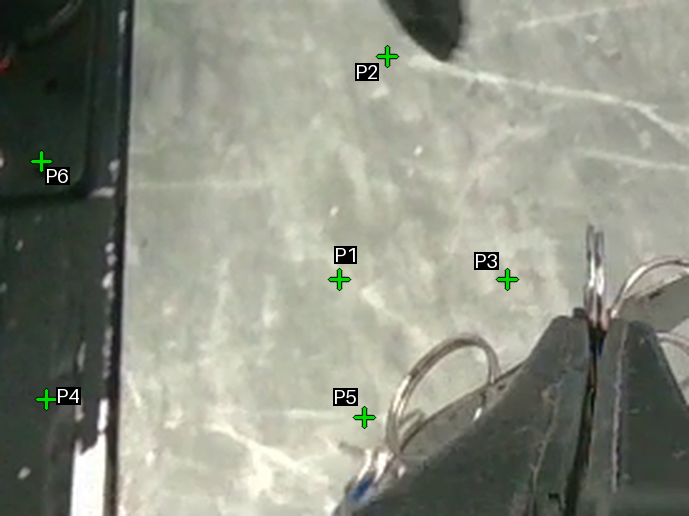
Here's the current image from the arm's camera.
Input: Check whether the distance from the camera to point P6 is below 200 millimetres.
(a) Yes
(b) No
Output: (b)
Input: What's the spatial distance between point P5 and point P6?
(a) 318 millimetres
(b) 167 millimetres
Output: (b)
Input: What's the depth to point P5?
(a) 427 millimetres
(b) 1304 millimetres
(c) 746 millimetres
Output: (a)
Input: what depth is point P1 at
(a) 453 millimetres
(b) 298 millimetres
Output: (a)
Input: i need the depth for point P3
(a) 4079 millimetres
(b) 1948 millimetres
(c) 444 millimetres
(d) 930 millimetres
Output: (c)
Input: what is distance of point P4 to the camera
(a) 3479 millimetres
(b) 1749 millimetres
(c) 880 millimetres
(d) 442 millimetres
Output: (d)
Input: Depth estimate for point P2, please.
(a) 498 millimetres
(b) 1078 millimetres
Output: (a)
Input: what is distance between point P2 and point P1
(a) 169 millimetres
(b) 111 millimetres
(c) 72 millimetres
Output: (b)
